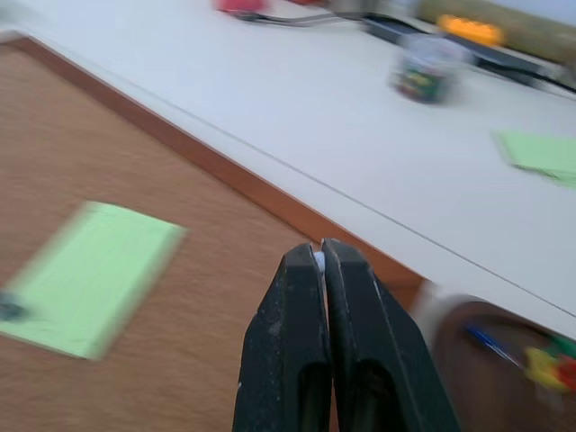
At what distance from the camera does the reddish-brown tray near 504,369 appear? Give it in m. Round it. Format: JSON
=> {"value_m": 0.15}
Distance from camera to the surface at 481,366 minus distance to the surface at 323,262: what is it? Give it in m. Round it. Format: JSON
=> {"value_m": 0.06}
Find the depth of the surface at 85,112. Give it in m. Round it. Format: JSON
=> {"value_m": 0.24}
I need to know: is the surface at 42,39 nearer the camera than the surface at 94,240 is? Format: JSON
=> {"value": false}
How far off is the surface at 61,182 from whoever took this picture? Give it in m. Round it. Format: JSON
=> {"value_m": 0.19}
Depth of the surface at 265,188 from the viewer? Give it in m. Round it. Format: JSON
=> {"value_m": 0.21}
